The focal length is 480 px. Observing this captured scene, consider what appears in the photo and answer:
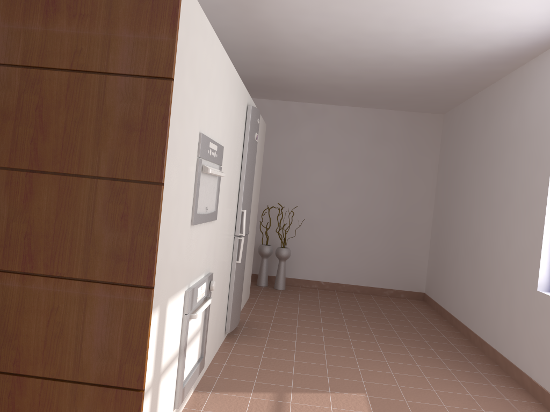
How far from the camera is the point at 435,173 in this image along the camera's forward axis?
250 inches

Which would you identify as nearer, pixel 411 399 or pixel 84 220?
pixel 84 220

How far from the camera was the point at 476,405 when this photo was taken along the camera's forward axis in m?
3.02

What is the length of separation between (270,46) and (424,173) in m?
3.15

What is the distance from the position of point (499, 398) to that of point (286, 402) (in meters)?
1.49

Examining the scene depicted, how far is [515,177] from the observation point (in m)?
3.93

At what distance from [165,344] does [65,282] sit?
51 centimetres

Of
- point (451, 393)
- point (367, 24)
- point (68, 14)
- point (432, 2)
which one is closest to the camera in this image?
point (68, 14)

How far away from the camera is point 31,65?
1842 millimetres

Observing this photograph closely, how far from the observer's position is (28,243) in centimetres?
185

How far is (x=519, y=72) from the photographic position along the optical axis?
4.07m

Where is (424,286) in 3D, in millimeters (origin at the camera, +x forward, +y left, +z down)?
(6393, -2001, 1078)

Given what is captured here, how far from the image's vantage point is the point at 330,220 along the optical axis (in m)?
6.47

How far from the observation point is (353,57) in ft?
13.9

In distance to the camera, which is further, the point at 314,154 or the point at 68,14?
the point at 314,154

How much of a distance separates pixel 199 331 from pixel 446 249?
12.4 ft

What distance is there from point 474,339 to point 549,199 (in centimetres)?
168

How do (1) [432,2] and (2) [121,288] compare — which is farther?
(1) [432,2]

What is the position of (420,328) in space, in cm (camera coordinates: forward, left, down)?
(486, -149, 125)

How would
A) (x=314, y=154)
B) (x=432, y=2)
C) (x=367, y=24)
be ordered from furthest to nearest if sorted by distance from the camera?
(x=314, y=154), (x=367, y=24), (x=432, y=2)

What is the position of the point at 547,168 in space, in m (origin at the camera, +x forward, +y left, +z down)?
(3.43, -1.96, -0.27)

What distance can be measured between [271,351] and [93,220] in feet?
7.33

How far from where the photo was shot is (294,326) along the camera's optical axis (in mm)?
4430
